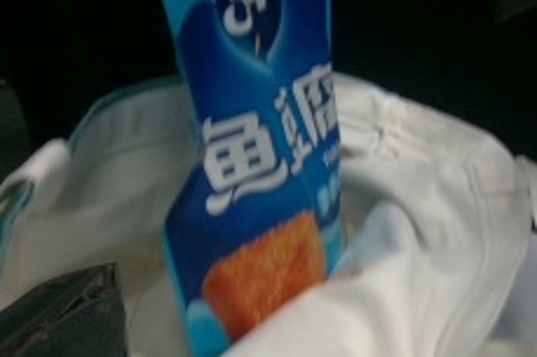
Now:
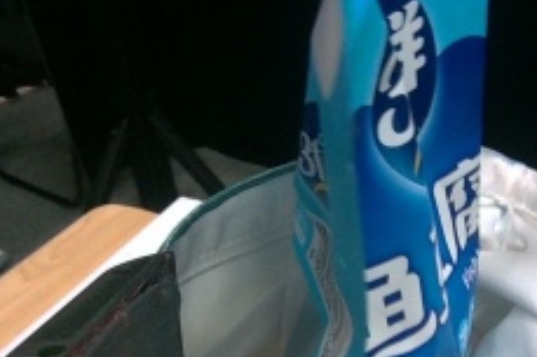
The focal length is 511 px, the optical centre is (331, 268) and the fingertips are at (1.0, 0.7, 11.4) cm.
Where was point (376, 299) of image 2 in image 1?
[237, 145]
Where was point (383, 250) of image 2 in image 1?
[234, 106]
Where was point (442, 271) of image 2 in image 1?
[299, 145]
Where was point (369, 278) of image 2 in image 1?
[225, 127]
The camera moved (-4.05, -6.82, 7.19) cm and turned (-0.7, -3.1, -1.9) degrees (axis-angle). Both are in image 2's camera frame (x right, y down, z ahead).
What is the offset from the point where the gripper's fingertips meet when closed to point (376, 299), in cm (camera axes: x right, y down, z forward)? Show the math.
Match in image 1: (237, 145)
Lens distortion: small
With the camera's turn undone = (237, 145) rotated by (0.7, 3.1, 1.9) degrees = (269, 137)
Shift in y = 137 − 299 = -162 px
Pixels from centre = 137 − 268 = -131 px
Depth = (focal length × move down − pixels from centre × move ahead) ÷ shift = (511 × (-6.82) − (-131) × 7.19) ÷ (-162) = (-3485.02 − (-941.89)) ÷ (-162) = -2543.13 ÷ (-162) = 15.7 cm
Right of the camera = (x − centre x) × depth ÷ focal length = (376 − 331) × 15.7 ÷ 511 = 1.4 cm
Down from the camera = (y − centre y) × depth ÷ focal length = (299 − 268) × 15.7 ÷ 511 = 1.0 cm
From the fingertips = (right, down, depth) − fingertips = (1.4, 1.0, 15.7) − (1.0, 0.7, 11.4) = (0.4, 0.3, 4.3) cm
Between the fingers? no
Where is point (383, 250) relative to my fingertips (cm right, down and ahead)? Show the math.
Match in image 1: (234, 106)
Lens distortion: small
With the camera's turn undone = (234, 106) rotated by (0.7, 3.1, 1.9) degrees = (268, 98)
Shift in y = 98 − 250 = -152 px
Pixels from centre = 98 − 268 = -170 px
Depth = (focal length × move down − pixels from centre × move ahead) ÷ shift = (511 × (-6.82) − (-170) × 7.19) ÷ (-152) = (-3485.02 − (-1222.3)) ÷ (-152) = -2262.72 ÷ (-152) = 14.9 cm
Right of the camera = (x − centre x) × depth ÷ focal length = (383 − 331) × 14.9 ÷ 511 = 1.5 cm
Down from the camera = (y − centre y) × depth ÷ focal length = (250 − 268) × 14.9 ÷ 511 = -0.5 cm
From the fingertips = (right, down, depth) − fingertips = (1.5, -0.5, 14.9) − (1.0, 0.7, 11.4) = (0.5, -1.2, 3.5) cm
Between the fingers? no
